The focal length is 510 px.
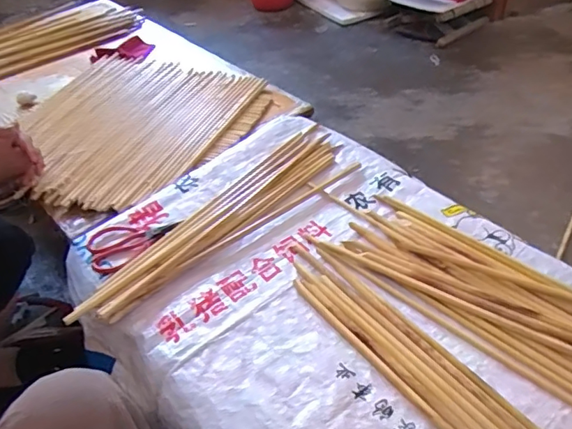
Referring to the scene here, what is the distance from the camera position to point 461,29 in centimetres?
160.9

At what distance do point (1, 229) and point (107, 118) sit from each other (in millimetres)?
432

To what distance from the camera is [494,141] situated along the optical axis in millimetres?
1277

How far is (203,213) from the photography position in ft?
2.478

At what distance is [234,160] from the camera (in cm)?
84.1

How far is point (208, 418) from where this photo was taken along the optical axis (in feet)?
1.772

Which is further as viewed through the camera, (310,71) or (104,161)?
(310,71)

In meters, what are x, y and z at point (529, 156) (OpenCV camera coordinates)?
(0.585, -0.139, 1.214)

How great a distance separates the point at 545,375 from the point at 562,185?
72.6 centimetres

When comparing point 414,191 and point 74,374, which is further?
point 414,191

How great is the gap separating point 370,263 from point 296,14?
1419 mm

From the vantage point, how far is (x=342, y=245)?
68.7cm

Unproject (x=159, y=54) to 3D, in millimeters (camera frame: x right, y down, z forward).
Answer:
(-301, -383, 1233)

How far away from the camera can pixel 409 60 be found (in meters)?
1.557

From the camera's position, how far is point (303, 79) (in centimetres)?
151.1

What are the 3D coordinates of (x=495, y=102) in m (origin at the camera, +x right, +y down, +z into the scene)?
(0.572, -0.306, 1.384)

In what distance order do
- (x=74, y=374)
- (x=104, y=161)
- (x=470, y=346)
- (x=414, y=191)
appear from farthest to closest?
(x=104, y=161) > (x=414, y=191) > (x=470, y=346) > (x=74, y=374)

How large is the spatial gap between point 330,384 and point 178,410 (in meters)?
0.165

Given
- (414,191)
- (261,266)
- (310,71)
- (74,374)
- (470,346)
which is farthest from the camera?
(310,71)

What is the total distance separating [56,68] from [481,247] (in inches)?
41.87

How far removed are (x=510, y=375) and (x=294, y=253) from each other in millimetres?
299

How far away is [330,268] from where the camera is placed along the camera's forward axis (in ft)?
2.186

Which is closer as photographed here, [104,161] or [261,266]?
[261,266]
